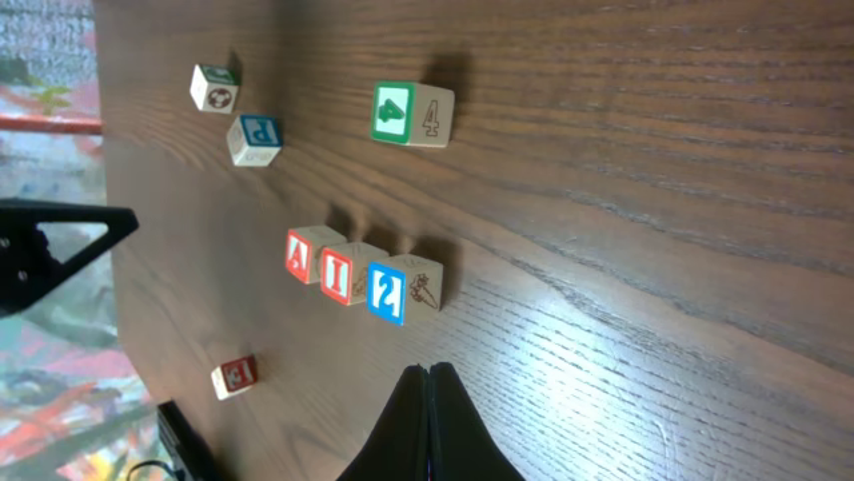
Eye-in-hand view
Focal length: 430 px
> For a 2 cm opening, is the block at (414, 106) narrow enough? Format: JSON
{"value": false}
